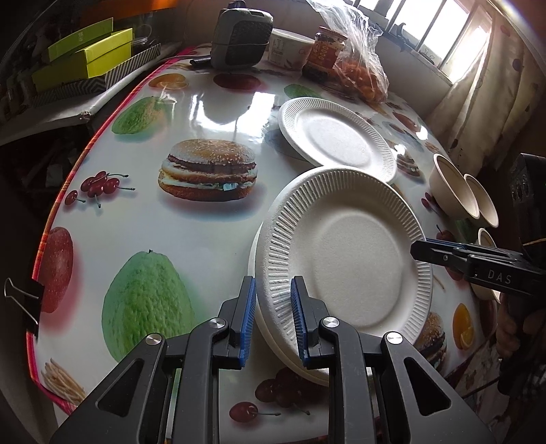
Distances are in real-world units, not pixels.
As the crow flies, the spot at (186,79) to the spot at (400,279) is 408 millimeters.
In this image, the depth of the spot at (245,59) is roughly 300 millimeters.
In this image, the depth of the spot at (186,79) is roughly 265 millimeters.
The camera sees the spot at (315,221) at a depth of 155 millimeters.
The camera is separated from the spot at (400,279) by 160 millimeters.
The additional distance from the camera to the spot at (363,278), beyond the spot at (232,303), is 56 millimeters.
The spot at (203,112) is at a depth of 225 millimeters.
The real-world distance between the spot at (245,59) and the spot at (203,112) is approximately 193 millimeters.
